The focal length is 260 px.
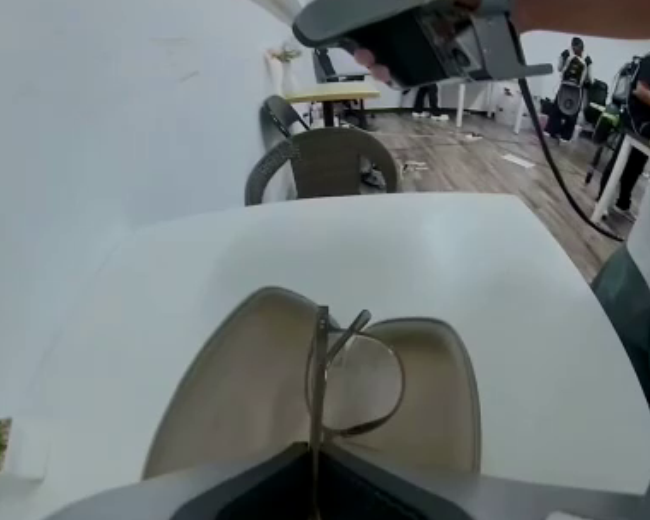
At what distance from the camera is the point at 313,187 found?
1.069 metres

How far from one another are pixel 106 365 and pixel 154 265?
0.464ft

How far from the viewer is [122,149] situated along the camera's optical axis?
0.386 metres

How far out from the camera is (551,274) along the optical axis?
22.4 centimetres

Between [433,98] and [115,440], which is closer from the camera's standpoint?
[115,440]

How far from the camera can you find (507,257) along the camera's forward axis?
0.246 meters

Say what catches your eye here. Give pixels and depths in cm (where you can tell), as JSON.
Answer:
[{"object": "open case", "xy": [219, 382], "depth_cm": 13.3}, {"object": "glasses", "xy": [356, 382]}]

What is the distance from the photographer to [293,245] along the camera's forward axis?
28.8cm

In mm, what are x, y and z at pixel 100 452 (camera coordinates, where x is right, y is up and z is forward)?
(-186, -147, 128)

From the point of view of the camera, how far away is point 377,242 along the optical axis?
27.9 centimetres

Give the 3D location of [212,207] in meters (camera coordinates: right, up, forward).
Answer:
(-0.319, 0.159, 0.719)

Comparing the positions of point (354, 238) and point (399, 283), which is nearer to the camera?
point (399, 283)

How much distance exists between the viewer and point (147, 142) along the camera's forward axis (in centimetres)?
45.5

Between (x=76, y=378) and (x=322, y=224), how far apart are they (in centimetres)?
32.4

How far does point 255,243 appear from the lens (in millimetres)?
300

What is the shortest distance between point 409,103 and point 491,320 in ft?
13.345

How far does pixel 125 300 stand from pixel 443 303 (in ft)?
1.126

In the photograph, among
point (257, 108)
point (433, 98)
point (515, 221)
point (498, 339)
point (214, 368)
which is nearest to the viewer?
point (214, 368)
